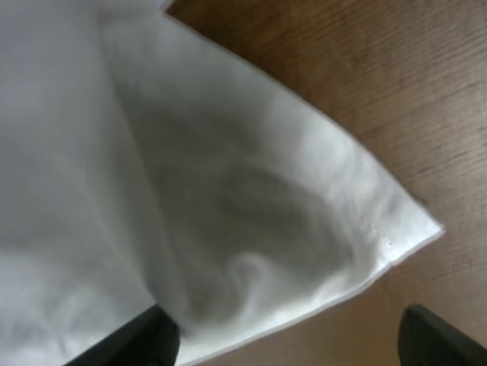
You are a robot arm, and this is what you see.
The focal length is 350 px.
I need to move sideways to line up with the white cloth at (x=158, y=183), and the move is 3.6 cm left.
The TCP, moving up or down in the tool frame to center on the white cloth at (x=158, y=183), needs to go 3.3 cm up.
